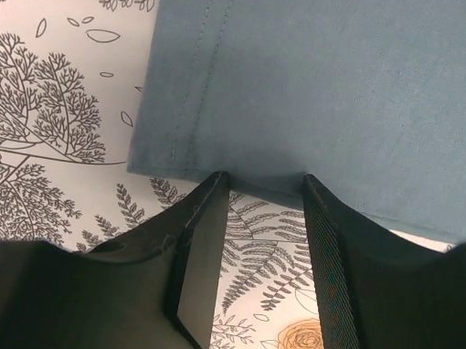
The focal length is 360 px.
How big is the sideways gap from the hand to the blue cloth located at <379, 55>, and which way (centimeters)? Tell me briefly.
Estimate: 4.2 cm right.
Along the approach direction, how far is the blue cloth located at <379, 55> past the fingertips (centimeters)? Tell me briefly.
Around 2.4 cm to go.
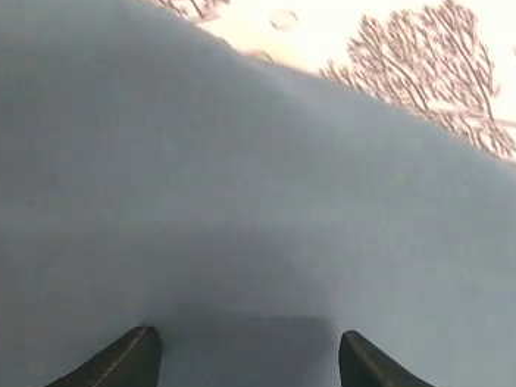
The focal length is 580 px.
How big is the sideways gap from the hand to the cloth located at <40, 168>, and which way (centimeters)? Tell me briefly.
Estimate: 4.9 cm left.
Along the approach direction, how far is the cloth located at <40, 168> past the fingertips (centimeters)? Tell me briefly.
Around 2.6 cm to go.
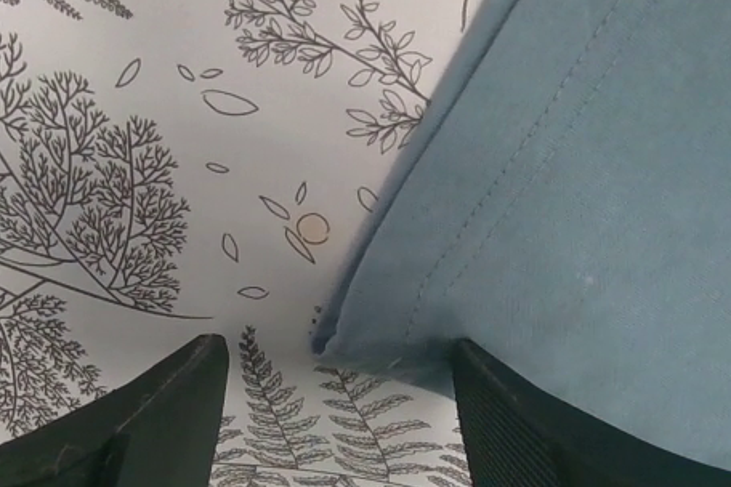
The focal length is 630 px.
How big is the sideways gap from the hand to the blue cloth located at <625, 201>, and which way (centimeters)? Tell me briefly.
Estimate: 6.3 cm right.
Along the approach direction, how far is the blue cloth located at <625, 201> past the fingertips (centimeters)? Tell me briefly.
Around 1.7 cm to go.
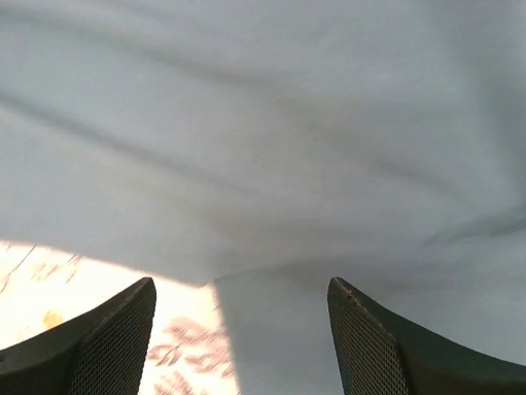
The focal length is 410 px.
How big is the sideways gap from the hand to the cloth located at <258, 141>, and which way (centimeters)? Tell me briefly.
Estimate: 0.8 cm right.
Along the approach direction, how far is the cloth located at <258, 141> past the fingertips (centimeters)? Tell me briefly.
Around 6.9 cm to go.
